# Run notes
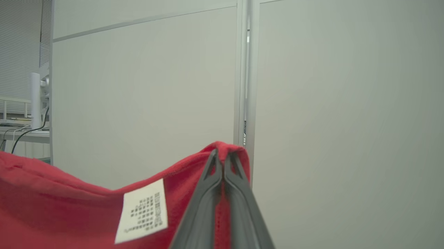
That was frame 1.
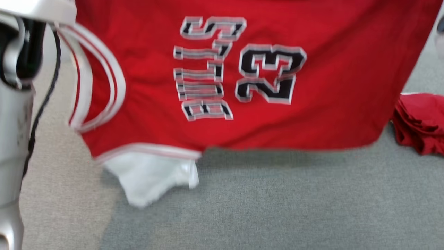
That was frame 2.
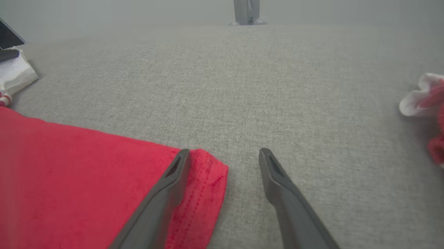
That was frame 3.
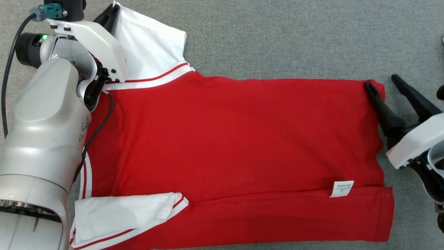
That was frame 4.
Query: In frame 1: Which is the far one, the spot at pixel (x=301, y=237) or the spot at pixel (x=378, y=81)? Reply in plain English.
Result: That's the spot at pixel (x=301, y=237).
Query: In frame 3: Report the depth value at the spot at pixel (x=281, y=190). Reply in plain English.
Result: The spot at pixel (x=281, y=190) sits about 0.074 meters away.
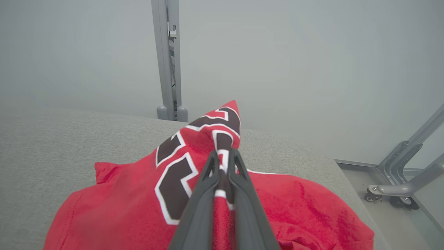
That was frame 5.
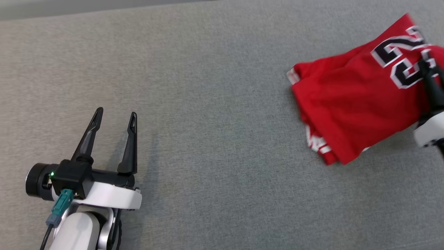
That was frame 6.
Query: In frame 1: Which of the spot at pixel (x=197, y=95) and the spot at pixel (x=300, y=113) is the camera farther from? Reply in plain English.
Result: I'd go with the spot at pixel (x=197, y=95).
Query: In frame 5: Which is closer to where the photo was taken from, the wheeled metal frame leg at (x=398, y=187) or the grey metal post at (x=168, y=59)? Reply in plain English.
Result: the grey metal post
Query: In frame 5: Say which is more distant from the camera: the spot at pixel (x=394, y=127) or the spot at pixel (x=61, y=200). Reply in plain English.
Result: Probably the spot at pixel (x=394, y=127).
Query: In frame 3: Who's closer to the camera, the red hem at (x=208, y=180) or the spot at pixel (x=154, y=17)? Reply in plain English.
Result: I'd say the red hem at (x=208, y=180).
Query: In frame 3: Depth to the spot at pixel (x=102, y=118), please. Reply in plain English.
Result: 0.150 meters, roughly.
